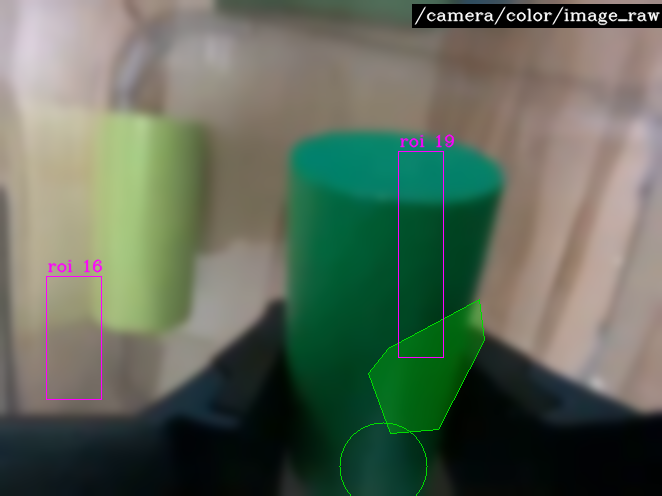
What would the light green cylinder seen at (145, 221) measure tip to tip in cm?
6.1 centimeters
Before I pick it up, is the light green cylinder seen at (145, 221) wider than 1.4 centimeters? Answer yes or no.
yes
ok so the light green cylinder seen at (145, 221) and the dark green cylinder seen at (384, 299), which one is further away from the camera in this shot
the light green cylinder
